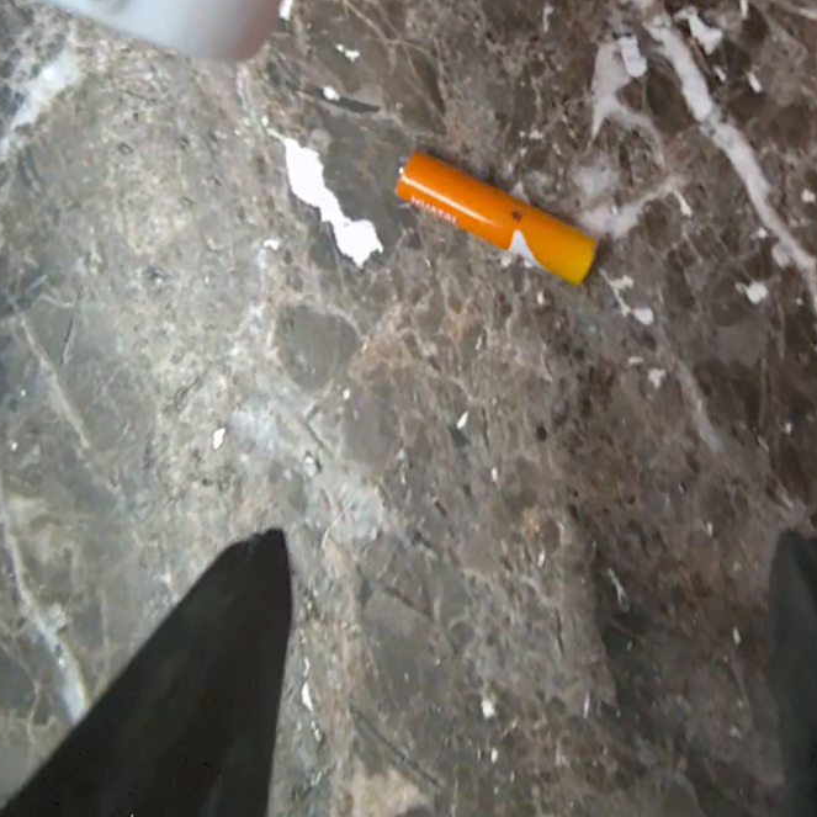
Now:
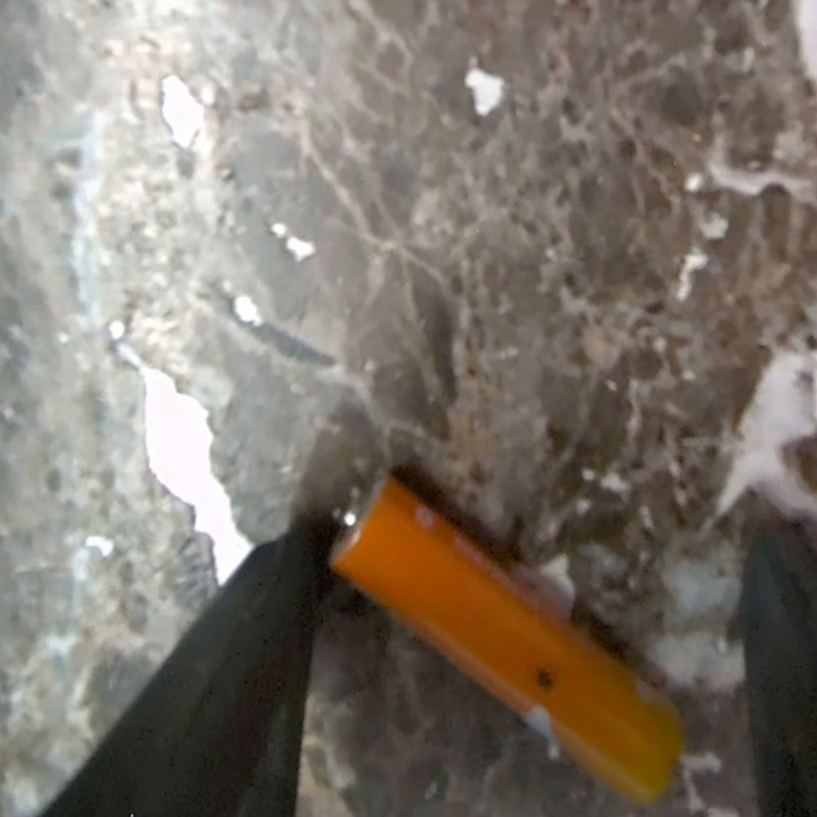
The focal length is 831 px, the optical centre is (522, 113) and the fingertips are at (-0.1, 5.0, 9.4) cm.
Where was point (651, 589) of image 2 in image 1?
[569, 188]
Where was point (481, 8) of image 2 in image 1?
out of view
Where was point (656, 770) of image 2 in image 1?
[587, 259]
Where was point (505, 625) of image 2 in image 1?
[488, 199]
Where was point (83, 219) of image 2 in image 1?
[240, 68]
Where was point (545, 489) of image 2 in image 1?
[501, 148]
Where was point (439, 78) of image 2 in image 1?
out of view
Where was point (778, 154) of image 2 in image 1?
out of view
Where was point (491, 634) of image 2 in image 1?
[480, 202]
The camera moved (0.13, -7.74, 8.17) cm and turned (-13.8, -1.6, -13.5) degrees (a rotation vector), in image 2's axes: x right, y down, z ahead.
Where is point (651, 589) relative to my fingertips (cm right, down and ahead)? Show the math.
Match in image 1: (569, 188)
Lens distortion: small
Without the rotation = (569, 188) rotated by (13.8, 1.6, 13.5) degrees = (597, 0)
Parallax in y = 0 - 589 = -589 px
Pixels from centre = 0 - 113 = -113 px
Depth = (focal length * move down - pixels from centre * move ahead) / parallax = (831 * (-7.74) - (-113) * 8.17) / (-589) = (-6431.94 - (-923.21)) / (-589) = -5508.73 / (-589) = 9.4 cm
Right of the camera ~ 1.5 cm
Down from the camera ~ 5.0 cm
Offset = (right, down, depth) - fingertips = (1.5, 5.0, 9.4) - (-0.1, 5.0, 9.4) = (1.6, 0.0, 0.0) cm
Between the fingers? yes
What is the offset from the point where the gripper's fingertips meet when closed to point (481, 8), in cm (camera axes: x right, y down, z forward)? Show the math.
Match in image 1: out of view, so can't triangulate
Estimated depth ~ 9.0 cm
Right of the camera = (x - centre x) * depth / focal length = (481 - 522) * 9.0 / 831 = -0.4 cm
Down from the camera = (y - centre y) * depth / focal length = (8 - 113) * 9.0 / 831 = -1.1 cm
Offset = (right, down, depth) - fingertips = (-0.4, -1.1, 9.0) - (-0.1, 5.0, 9.4) = (-0.3, -6.1, -0.4) cm
Between the fingers? no
